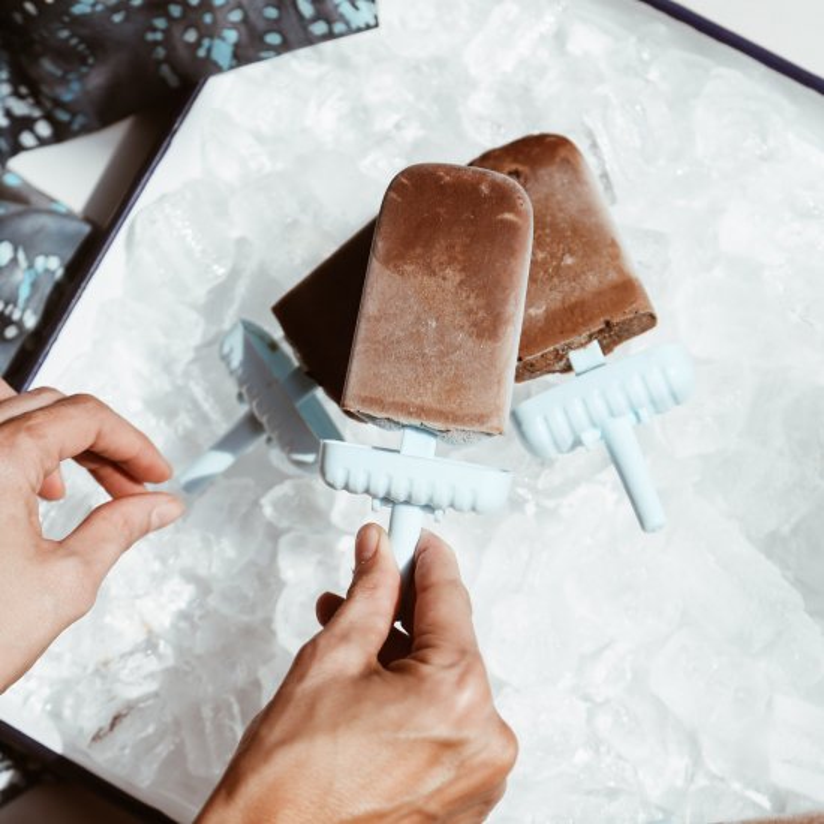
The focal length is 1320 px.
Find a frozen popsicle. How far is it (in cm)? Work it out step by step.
Position in the image: (435, 340)
Endpoints: (402, 565), (465, 167)
Span in pixels = √((465 - 402)² + (565 - 167)²) = 403 px
Physical span ≈ 13.9 cm
Depth = focal length · physical span / span in pixels = 1320 · 13.9 / 403 = 45.5 cm
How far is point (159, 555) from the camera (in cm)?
61.9
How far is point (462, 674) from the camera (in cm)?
43.4
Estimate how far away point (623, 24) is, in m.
0.612
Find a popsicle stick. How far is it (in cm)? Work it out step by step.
Position in the image: (408, 511)
Endpoints: (405, 588), (420, 429)
Span in pixels = √((420 - 405)² + (588 - 429)²) = 160 px
Physical span ≈ 5.7 cm
Depth = focal length · physical span / span in pixels = 1320 · 5.7 / 160 = 47.0 cm
